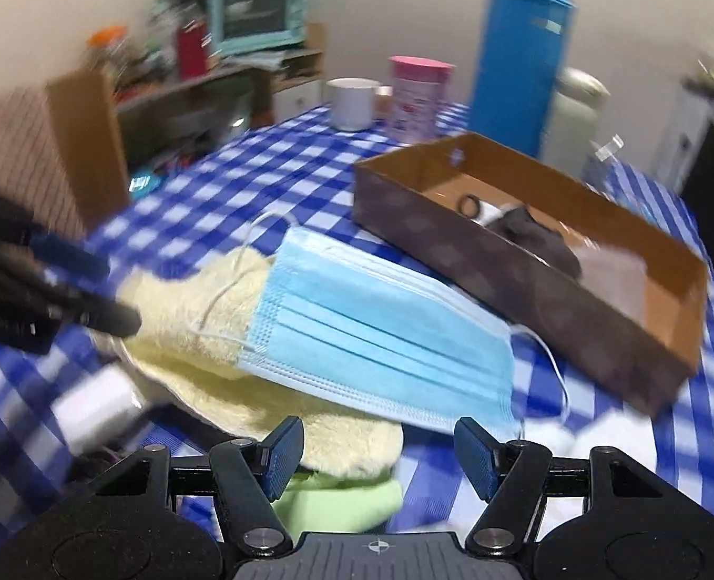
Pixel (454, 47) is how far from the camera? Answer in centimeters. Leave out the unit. 109.5
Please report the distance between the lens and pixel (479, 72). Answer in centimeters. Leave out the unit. 49.8
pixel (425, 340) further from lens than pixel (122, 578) Yep.
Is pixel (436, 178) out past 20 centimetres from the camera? Yep.
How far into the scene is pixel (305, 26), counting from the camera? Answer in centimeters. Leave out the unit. 120.4
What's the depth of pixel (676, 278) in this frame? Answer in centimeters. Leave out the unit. 33.8
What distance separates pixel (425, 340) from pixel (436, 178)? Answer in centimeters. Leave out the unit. 29.3
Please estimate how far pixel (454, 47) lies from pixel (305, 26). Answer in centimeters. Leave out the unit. 54.4
